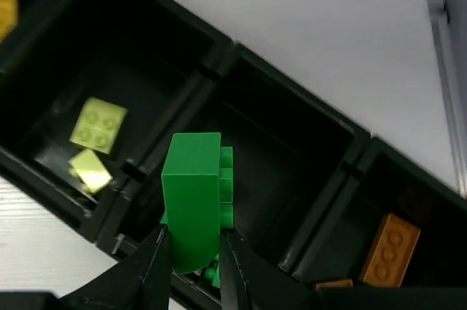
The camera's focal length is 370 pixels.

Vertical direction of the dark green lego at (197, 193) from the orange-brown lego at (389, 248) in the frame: up
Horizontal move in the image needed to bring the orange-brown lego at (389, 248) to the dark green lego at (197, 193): left.
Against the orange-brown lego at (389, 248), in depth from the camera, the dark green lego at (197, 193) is closer.
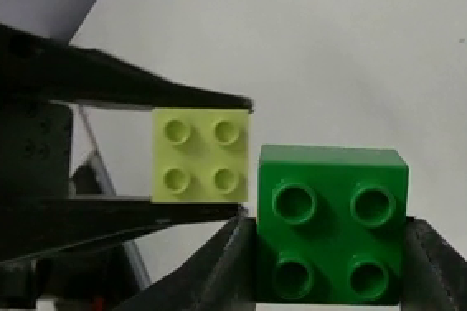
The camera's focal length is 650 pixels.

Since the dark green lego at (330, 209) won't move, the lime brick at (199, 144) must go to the right in the image to meet it.
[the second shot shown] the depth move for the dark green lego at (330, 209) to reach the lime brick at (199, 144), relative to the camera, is farther
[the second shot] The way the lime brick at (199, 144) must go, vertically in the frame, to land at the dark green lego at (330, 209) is down.
